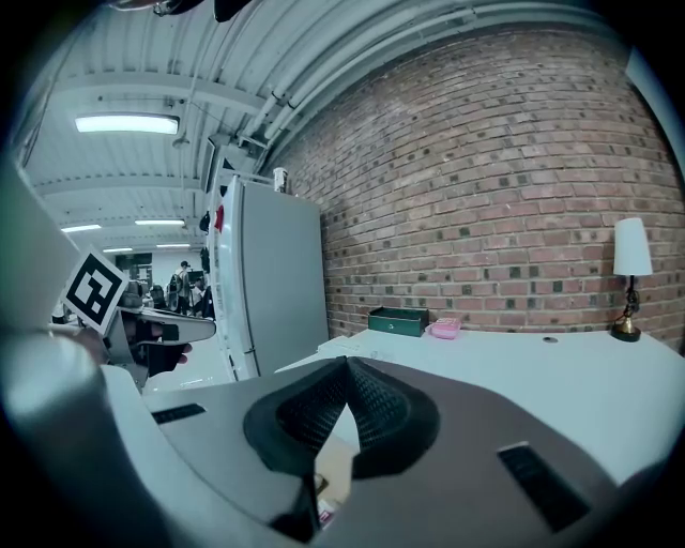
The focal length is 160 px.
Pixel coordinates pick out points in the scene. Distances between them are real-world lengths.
The point at x=432, y=204 and the point at x=271, y=247 are 32.8 in apart.
The point at x=204, y=336 and the point at x=310, y=314 are 33.5 in apart.
The point at x=373, y=157 and the point at x=211, y=297 are 58.1 in apart.
The z-distance from the camera to the point at x=373, y=157 is 33.4 in.
From the viewpoint of this photo, the point at x=211, y=297 is 39.9 in away.
The distance from the camera to the point at x=204, y=336 is 6.6 in.
Out of the point at x=271, y=247 and the point at x=432, y=204, closest to the camera is the point at x=432, y=204.
